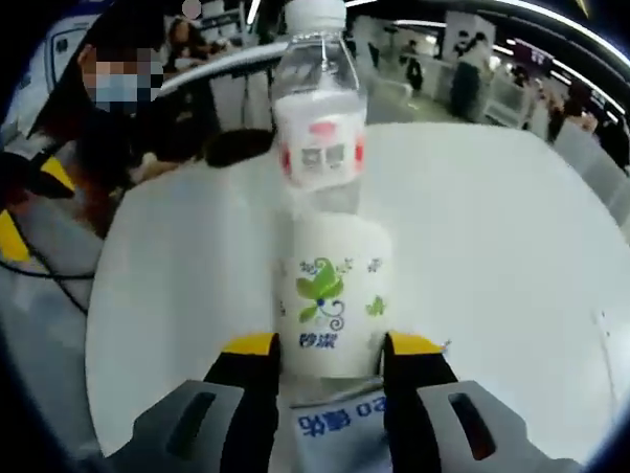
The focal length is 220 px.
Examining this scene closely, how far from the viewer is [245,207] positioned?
0.221m

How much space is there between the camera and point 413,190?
226 mm

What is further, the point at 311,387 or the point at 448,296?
the point at 448,296

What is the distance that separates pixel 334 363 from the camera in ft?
0.275

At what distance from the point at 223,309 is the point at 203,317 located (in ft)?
0.061

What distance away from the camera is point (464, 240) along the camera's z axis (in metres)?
0.180

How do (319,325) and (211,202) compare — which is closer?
(319,325)

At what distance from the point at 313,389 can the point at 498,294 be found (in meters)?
0.169

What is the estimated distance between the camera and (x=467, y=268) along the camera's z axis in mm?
160

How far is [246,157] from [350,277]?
0.249m

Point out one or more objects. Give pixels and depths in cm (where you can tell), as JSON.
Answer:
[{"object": "white paper cup", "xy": [332, 293], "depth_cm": 9.1}, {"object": "clear water bottle", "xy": [316, 105]}]

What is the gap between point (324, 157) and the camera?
0.119m

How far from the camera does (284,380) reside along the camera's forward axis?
11.8cm

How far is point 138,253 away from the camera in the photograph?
190 millimetres

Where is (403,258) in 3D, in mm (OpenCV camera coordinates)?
(72, 19, 172)

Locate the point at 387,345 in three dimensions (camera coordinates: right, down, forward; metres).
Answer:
(0.033, 0.051, 0.090)

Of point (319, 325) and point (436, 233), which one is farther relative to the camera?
point (436, 233)

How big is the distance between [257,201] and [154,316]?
155 millimetres
